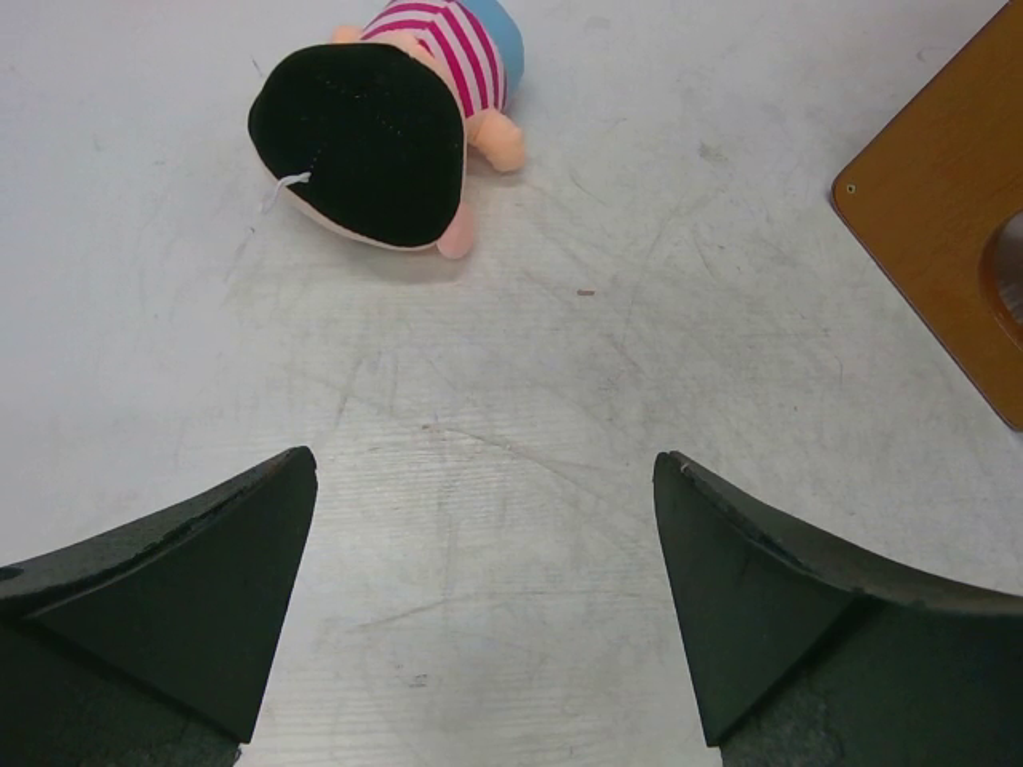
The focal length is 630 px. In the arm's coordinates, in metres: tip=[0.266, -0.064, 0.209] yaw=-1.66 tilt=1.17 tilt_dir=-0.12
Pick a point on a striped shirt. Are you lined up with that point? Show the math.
Striped shirt: at (441, 24)
Going straight down, the gripper lands at: (476, 524)
Offset right in the image ≈ -0.026 m
Offset up in the image ≈ 0.249 m
Image right, in the arm's axes = (cos(yaw), sin(yaw)) = (cos(-1.66), sin(-1.66)) = (-0.089, -0.996)
Image up, in the arm's axes = (-sin(yaw), cos(yaw)) = (0.996, -0.089)
Move = offset right × image right + offset up × image up = -0.026 × (-0.089, -0.996) + 0.249 × (0.996, -0.089) = (0.250, 0.004) m
Goal = tip + move = (0.266, -0.064) + (0.250, 0.004) = (0.516, -0.060) m
Length of the move = √(0.250² + 0.004²) = 0.250 m
Lined up (within 0.02 m)? 0.250 ≥ 0.02, so no
